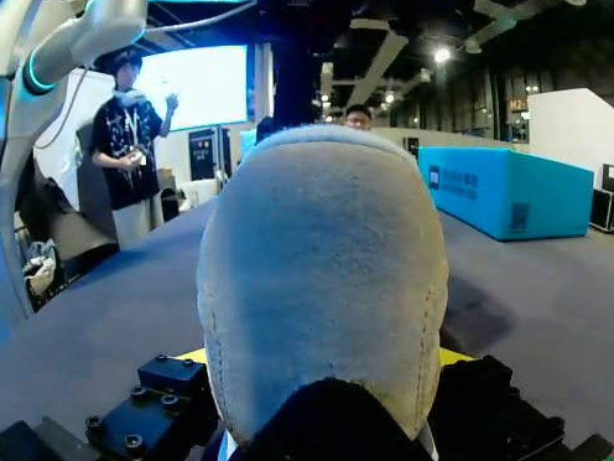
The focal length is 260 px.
### How much distance lies between the surface at [211, 86] and the surface at [229, 146], point to point (millimetres)? No need to be exact. Answer in JSON.
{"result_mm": 2788}

### Please identify which of the surface at [211, 86] and the surface at [264, 326] is nearest the camera. Answer in JSON.
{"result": "surface at [264, 326]"}

### Is the surface at [118, 223] less than 1700 mm away from where the picture was taken? Answer in JSON.
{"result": true}

### Checking: how far is the surface at [286, 181] from my camera right now (millimetres)? No need to be exact. Answer in JSON.
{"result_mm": 62}

